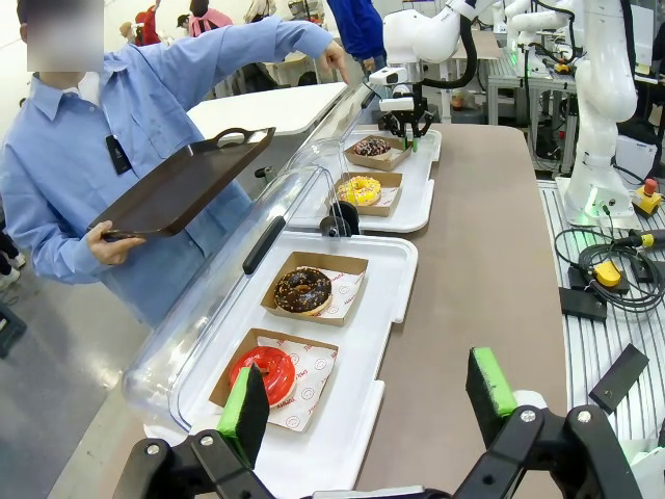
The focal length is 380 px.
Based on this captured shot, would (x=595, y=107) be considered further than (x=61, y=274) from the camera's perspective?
Yes

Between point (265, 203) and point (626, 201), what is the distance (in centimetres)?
92.6

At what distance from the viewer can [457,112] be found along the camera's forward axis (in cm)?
238.4

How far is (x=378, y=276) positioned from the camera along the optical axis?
2.025ft

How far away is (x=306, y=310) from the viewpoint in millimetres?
559

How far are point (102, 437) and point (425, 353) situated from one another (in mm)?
1612

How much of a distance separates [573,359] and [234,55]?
3.004 feet

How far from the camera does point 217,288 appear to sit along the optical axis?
39.6cm

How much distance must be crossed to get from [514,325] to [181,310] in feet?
1.487

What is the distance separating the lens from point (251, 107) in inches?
60.62

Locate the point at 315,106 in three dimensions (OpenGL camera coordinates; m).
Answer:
(-0.063, 0.577, -1.388)

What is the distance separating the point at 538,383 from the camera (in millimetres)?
428

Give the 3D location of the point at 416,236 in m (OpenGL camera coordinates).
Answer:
(0.157, 0.035, -0.689)

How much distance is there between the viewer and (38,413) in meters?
1.512

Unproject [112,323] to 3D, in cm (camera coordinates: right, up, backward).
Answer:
(-130.6, -41.0, -196.4)

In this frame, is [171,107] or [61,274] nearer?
[61,274]

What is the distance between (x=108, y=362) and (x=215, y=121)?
1383mm

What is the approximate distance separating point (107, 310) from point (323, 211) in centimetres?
195.9

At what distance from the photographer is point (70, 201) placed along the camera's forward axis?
56.2 centimetres

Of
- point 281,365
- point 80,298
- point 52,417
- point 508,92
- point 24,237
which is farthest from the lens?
point 508,92

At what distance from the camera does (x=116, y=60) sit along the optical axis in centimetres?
58.7

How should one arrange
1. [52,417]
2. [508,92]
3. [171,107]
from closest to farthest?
1. [171,107]
2. [52,417]
3. [508,92]

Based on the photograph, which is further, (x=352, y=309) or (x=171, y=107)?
(x=171, y=107)
